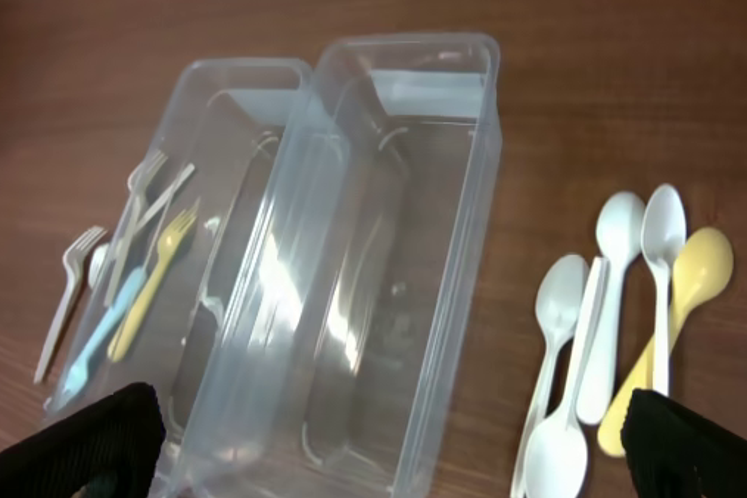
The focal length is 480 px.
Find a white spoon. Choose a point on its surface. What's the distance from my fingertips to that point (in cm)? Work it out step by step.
Where the fingertips would meet: pixel (391, 409), depth ≈ 9.5 cm
White spoon: pixel (623, 208), depth ≈ 32.5 cm
Forward = object depth - fingertip depth = 32.5 - 9.5 = 23.0 cm
Right of the fingertips ≈ 15.8 cm
Down from the fingertips ≈ -5.2 cm
Distance = √(forward² + right² + down²) = √(23.0² + 15.8² + (-5.2)²) = 28.4 cm
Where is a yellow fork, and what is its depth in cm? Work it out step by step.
Location: (171, 236)
Edge pixels: (110, 358), (187, 209)
Span in pixels = √((187 - 110)² + (358 - 209)²) = 168 px
Actual span ≈ 15.7 cm
Depth = focal length · actual span / span in pixels = 480 · 15.7 / 168 = 44.9 cm
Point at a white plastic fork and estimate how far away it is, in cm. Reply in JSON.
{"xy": [77, 252], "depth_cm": 50.5}
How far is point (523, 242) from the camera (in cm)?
35.2
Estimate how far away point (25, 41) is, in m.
0.688
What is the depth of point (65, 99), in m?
0.608
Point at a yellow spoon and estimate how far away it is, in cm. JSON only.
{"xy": [702, 271], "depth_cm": 29.5}
